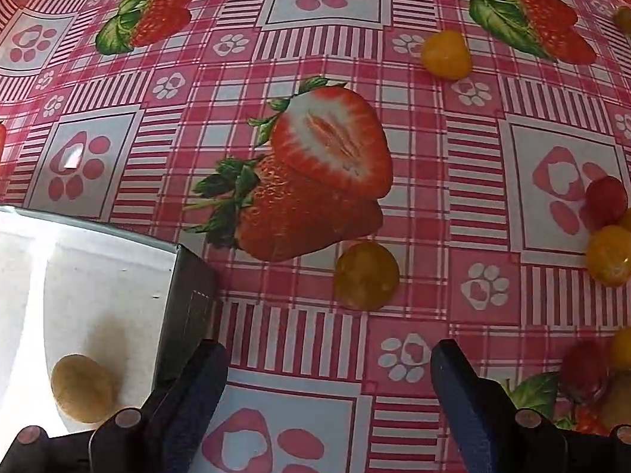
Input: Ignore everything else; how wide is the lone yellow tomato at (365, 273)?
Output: 2.2 cm
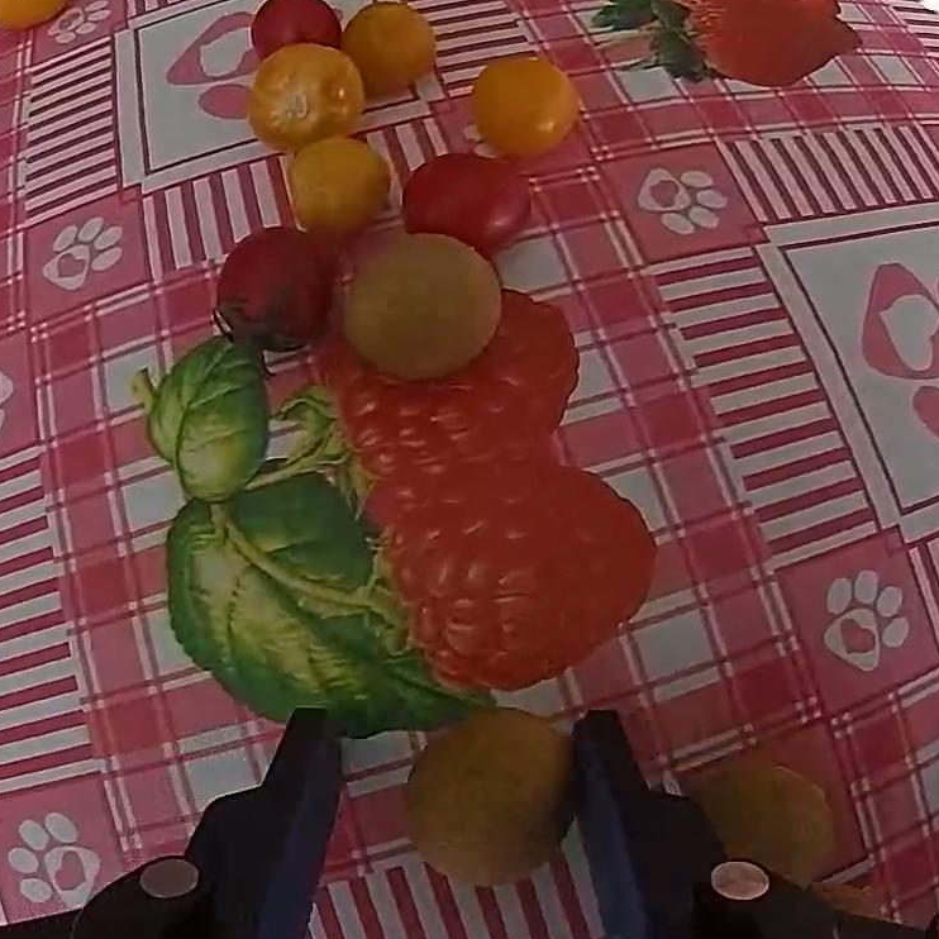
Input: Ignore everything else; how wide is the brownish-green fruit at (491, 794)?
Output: 2.5 cm
